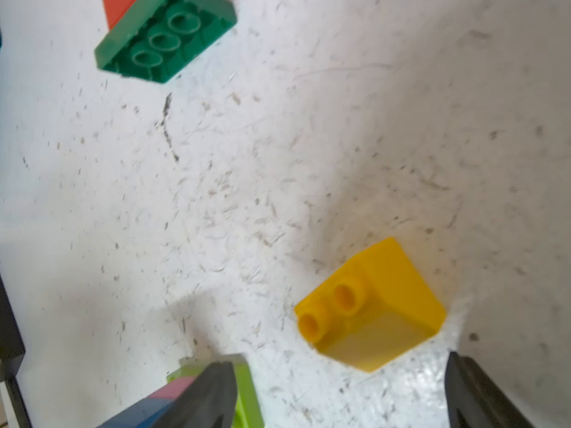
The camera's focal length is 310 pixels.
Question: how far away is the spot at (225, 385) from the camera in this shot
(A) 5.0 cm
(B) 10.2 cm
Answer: B

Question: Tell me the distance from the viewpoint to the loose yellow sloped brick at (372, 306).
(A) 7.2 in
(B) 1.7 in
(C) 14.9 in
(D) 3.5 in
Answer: D

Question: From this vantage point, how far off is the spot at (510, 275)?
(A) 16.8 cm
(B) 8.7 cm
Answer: B

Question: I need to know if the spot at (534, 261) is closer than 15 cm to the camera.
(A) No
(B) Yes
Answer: B

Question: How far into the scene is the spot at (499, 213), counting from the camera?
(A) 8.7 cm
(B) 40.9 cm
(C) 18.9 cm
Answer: A

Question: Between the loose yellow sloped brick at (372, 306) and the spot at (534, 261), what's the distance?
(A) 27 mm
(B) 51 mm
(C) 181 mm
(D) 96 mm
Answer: B

